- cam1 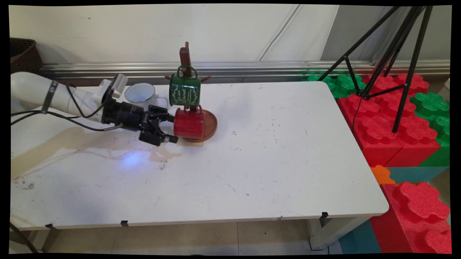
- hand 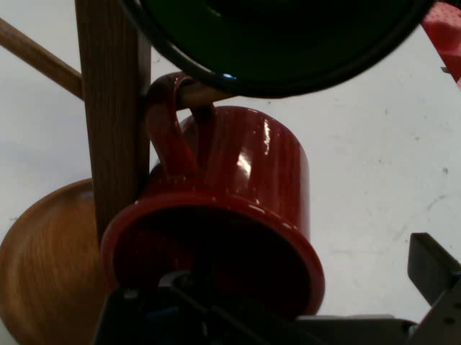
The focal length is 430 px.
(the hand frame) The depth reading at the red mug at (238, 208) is 172 millimetres.
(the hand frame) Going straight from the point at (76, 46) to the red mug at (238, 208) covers 399 millimetres.
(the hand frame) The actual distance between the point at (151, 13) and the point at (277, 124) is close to 118 millimetres.
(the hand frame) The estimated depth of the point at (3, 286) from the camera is 253 millimetres.
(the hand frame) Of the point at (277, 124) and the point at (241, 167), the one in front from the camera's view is the point at (241, 167).
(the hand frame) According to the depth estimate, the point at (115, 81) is 172 millimetres from the camera.
